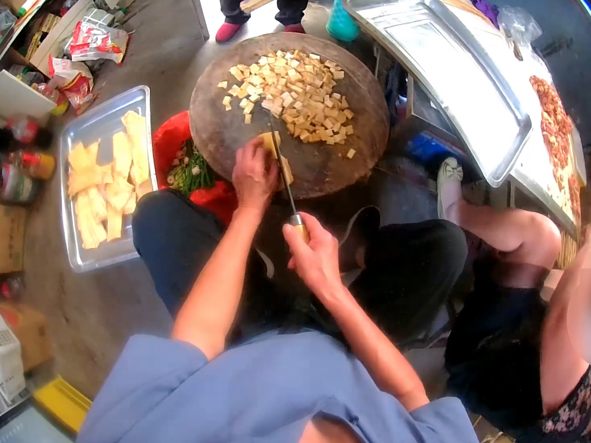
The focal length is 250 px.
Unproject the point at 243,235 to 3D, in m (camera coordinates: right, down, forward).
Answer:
(-0.087, 0.023, 0.407)

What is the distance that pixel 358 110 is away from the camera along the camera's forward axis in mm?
535

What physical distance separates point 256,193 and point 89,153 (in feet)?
1.591

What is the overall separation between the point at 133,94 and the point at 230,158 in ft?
1.232

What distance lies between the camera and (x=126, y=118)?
49.0cm

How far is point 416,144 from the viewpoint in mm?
793

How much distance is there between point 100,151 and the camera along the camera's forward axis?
47.7cm

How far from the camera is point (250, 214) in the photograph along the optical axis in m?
0.423

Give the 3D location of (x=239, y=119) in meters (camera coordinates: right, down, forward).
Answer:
(-0.118, -0.221, 0.491)

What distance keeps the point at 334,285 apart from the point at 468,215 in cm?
57.6

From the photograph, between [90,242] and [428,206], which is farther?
[428,206]

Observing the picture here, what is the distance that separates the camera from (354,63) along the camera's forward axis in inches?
21.26

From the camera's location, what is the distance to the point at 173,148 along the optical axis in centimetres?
61.9

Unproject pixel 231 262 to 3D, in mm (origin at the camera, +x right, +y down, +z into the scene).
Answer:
(-100, 65, 376)

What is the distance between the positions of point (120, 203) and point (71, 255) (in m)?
0.225

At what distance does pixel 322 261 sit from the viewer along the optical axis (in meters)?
0.348

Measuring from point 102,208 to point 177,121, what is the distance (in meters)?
0.295

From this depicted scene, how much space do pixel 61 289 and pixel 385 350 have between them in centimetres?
121.0

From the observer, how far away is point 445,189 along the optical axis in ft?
2.307
